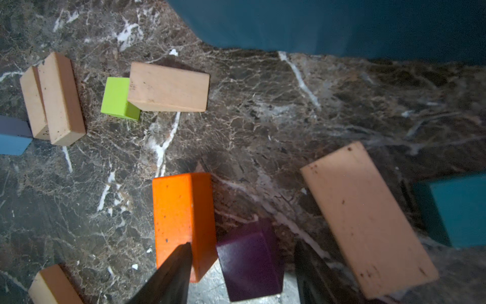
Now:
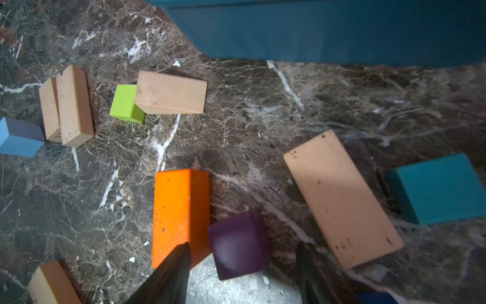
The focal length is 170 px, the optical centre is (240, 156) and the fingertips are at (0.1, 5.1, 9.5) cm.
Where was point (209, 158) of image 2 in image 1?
[214, 162]
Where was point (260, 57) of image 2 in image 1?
[271, 48]
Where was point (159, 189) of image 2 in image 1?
[158, 197]
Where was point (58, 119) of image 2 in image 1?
[44, 115]
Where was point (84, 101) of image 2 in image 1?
[72, 95]
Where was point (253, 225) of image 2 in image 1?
[264, 238]
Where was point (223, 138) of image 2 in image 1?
[229, 140]
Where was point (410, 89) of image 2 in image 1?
[446, 89]
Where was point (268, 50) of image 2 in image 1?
[281, 41]
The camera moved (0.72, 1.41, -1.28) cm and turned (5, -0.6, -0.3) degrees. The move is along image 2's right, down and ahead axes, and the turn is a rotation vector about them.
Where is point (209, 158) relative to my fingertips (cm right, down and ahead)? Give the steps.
In image 1: (214, 162)
Lens distortion: small
Without the rotation = (214, 162) rotated by (-5, 0.6, 0.3) degrees = (216, 177)
Disparity in y = 177 − 158 = 19 px
Pixels from centre = 177 − 156 = 21 px
Depth = (focal length × move down − pixels from centre × move ahead) / disparity = (170 × 1.41 − 21 × (-1.28)) / 19 = (239.7 − (-26.88)) / 19 = 266.58 / 19 = 14.0 cm
Right of the camera = (x − centre x) × depth / focal length = (209 − 240) × 14.0 / 170 = -2.6 cm
Down from the camera = (y − centre y) × depth / focal length = (158 − 156) × 14.0 / 170 = 0.2 cm
From the fingertips = (right, down, depth) − fingertips = (-2.6, 0.2, 14.0) − (0.1, 5.1, 9.5) = (-2.7, -4.9, 4.5) cm
Between the fingers? no
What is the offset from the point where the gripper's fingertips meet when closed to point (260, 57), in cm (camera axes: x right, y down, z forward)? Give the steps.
In image 1: (271, 48)
Lens distortion: small
Without the rotation = (271, 48) rotated by (-5, 0.6, 0.3) degrees = (272, 68)
Disparity in x = 272 − 260 = 12 px
Pixels from centre = 272 − 240 = 32 px
Depth = (focal length × move right − pixels from centre × move ahead) / disparity = (170 × 0.72 − 32 × (-1.28)) / 12 = (122.4 − (-40.96)) / 12 = 163.36 / 12 = 13.6 cm
Right of the camera ≈ 1.6 cm
Down from the camera ≈ -7.4 cm
From the fingertips = (right, down, depth) − fingertips = (1.6, -7.4, 13.6) − (0.1, 5.1, 9.5) = (1.5, -12.5, 4.1) cm
Between the fingers? no
